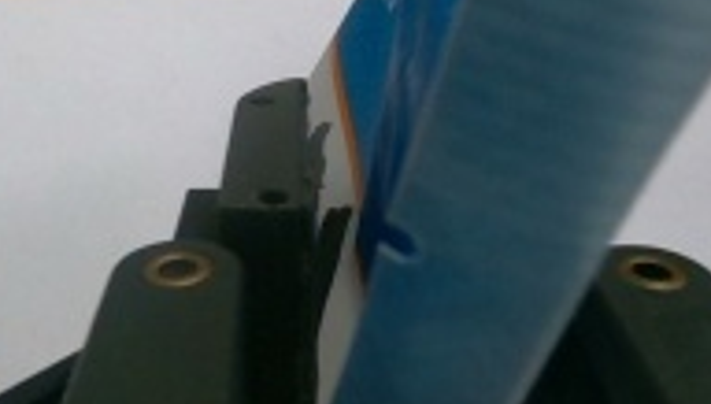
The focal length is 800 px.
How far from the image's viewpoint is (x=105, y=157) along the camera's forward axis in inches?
10.88

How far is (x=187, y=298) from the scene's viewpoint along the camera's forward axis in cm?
7.3

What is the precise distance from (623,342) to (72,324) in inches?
7.40

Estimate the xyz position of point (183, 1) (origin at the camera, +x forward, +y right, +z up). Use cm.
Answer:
(36.3, -8.0, 9.2)

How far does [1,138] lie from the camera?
26.4 cm

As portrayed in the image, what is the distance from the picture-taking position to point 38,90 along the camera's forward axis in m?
0.286

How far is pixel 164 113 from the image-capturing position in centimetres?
30.3

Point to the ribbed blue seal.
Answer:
[542,153]

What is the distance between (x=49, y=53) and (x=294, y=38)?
116mm

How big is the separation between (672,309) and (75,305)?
19.2cm

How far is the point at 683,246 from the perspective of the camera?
36.8 cm

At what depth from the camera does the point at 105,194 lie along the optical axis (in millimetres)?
264

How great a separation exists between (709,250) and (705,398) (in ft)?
1.116

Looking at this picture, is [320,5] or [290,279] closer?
[290,279]

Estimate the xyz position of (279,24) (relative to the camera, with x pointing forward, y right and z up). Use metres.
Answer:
(0.380, -0.037, 0.085)

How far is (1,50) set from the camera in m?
0.295
